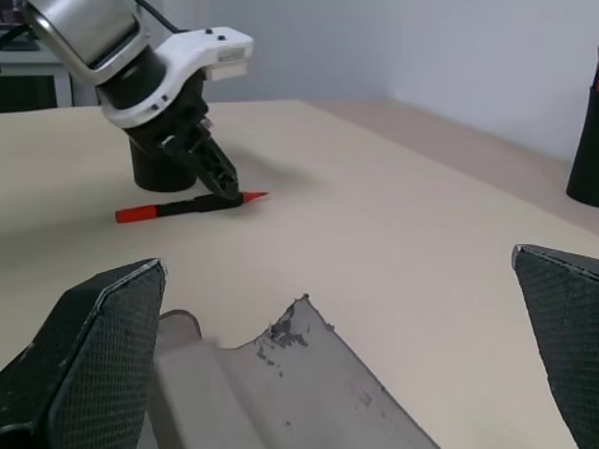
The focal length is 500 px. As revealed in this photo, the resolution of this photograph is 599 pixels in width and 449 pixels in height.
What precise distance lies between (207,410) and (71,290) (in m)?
0.173

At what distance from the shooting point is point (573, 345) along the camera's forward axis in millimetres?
81

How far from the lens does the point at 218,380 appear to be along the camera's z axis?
9.87 inches

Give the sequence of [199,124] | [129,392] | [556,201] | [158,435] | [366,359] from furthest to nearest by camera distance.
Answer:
[556,201]
[199,124]
[366,359]
[158,435]
[129,392]

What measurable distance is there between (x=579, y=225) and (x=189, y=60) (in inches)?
15.76

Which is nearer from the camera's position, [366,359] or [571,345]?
[571,345]

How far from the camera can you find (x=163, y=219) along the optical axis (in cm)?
42.5

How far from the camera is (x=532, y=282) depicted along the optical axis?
95 mm

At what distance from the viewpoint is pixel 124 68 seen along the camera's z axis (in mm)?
355

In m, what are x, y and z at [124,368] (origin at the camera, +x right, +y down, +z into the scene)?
(-0.027, 0.022, 0.076)

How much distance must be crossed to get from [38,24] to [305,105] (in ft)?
1.923

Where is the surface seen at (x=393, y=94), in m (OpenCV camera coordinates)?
(0.173, -0.242, 0.941)

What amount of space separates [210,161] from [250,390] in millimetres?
218

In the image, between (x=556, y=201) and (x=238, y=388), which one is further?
(x=556, y=201)

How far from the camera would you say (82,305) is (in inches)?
2.80

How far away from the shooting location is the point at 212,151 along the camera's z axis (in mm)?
415

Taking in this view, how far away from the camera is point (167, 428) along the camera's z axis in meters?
0.217

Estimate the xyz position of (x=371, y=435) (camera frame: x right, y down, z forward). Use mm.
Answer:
(32, 94, 219)

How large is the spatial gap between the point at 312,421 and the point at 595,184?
18.27 inches

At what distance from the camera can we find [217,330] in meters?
0.299

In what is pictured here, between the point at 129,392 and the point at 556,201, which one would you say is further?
the point at 556,201

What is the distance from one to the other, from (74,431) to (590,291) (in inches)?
3.01

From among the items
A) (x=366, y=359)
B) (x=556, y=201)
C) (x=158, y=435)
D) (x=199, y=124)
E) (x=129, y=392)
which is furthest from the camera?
(x=556, y=201)
